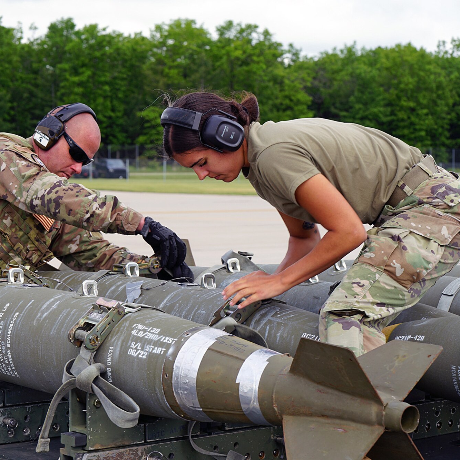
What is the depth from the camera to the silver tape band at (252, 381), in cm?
260.7
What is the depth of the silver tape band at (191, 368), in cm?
274.4
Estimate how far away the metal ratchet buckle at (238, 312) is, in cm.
337.7
